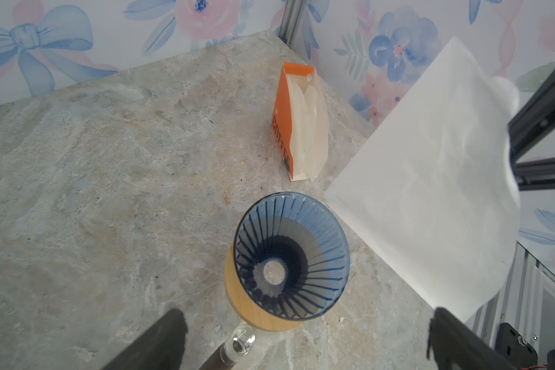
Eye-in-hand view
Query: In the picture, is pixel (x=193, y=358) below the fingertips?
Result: yep
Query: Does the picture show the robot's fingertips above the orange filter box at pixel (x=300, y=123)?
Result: nope
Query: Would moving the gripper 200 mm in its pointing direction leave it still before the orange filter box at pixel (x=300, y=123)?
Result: yep
